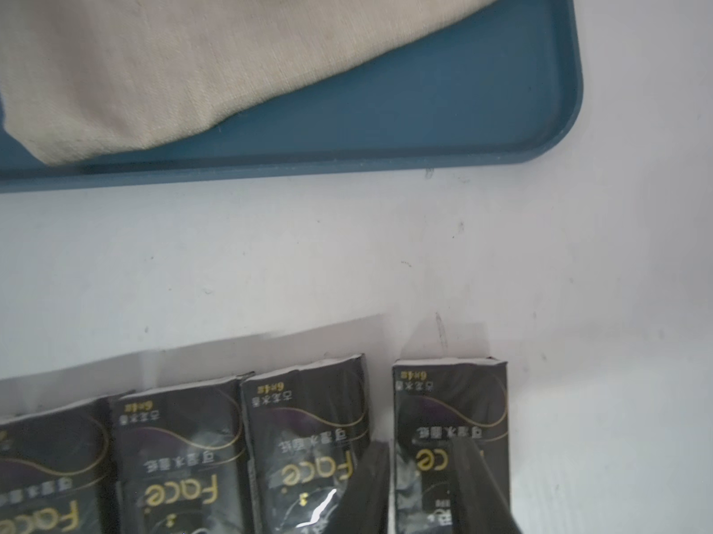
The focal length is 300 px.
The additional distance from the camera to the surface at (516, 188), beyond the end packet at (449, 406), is 3.2cm.
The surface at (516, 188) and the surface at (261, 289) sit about 13.6cm from each other.
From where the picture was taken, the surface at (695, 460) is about 12.3cm away.
